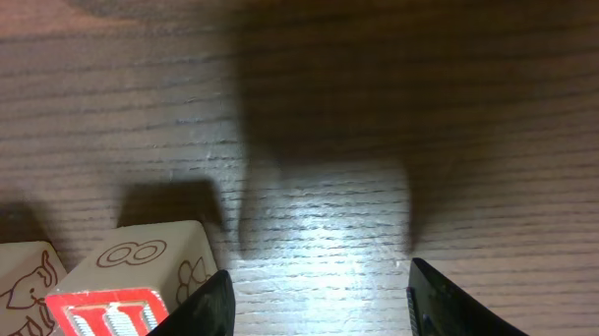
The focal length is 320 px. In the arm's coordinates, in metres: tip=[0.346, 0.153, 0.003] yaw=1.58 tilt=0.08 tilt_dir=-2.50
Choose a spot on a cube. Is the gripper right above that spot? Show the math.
Cube: pixel (145, 269)
Going straight down, the gripper lands at: (313, 265)
Gap right in the image ≈ -0.042 m
Gap up in the image ≈ 0.014 m
Image right, in the arm's axes = (cos(yaw), sin(yaw)) = (cos(1.58), sin(1.58)) = (-0.009, 1.000)
Image up, in the arm's axes = (-sin(yaw), cos(yaw)) = (-1.000, -0.009)
Move = gap right × image right + gap up × image up = -0.042 × (-0.009, 1.000) + 0.014 × (-1.000, -0.009) = (-0.014, -0.042) m
Goal = tip + move = (0.346, 0.153) + (-0.014, -0.042) = (0.332, 0.111) m
Length of the move = √((-0.014)² + (-0.042)²) = 0.044 m
Lined up (within 0.02 m)? 0.044 ≥ 0.02, so no
